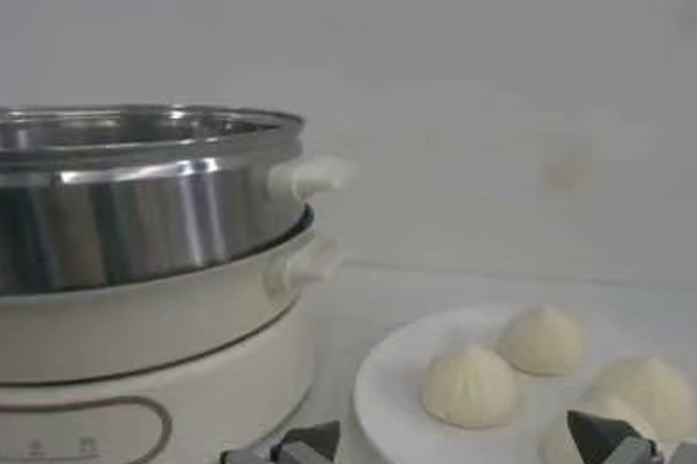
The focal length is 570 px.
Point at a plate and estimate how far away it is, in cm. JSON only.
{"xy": [393, 400], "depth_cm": 46.4}
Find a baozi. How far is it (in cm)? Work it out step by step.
Pixel: (473, 386)
Edge pixels: (423, 385), (518, 385)
Apparent span = 518 − 423 = 95 px
Physical span ≈ 7.7 cm
Depth = focal length × physical span / apparent span = 570 × 7.7 / 95 = 46.2 cm
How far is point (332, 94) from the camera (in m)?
0.730
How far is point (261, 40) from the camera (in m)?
0.721
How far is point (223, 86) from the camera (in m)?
0.746
